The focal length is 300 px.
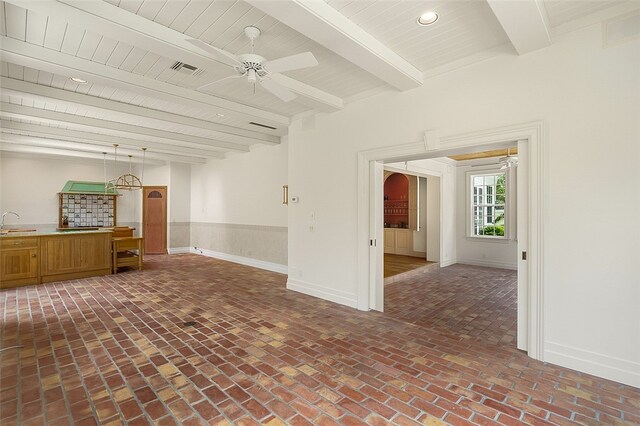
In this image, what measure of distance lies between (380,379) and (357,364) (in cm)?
30

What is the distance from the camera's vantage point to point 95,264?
21.3ft

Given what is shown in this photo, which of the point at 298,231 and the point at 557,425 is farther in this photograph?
the point at 298,231

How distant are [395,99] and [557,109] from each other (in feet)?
5.78

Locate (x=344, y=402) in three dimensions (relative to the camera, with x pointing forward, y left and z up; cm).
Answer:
(222, -18, -140)

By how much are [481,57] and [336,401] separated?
11.7ft

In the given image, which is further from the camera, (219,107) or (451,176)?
(451,176)

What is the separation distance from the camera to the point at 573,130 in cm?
271

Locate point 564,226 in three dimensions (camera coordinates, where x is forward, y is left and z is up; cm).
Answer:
(275, -223, -12)

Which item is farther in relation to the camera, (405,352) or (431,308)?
(431,308)

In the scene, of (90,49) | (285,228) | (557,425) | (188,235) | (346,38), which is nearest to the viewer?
(557,425)

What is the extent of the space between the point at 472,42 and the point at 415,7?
3.03ft

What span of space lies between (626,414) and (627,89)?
248cm

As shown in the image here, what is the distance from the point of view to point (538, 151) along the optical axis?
2.86 meters

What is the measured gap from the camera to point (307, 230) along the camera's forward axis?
16.9 feet

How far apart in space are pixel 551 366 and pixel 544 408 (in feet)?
2.53

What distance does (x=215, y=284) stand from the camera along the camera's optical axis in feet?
19.1

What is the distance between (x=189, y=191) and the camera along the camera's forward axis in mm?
10344

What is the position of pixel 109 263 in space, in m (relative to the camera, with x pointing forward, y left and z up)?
(6.67, 4.66, -1.12)

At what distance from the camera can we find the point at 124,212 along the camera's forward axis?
401 inches

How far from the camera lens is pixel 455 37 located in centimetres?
293

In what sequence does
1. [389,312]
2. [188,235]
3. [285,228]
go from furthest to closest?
1. [188,235]
2. [285,228]
3. [389,312]

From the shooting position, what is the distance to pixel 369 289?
433 cm
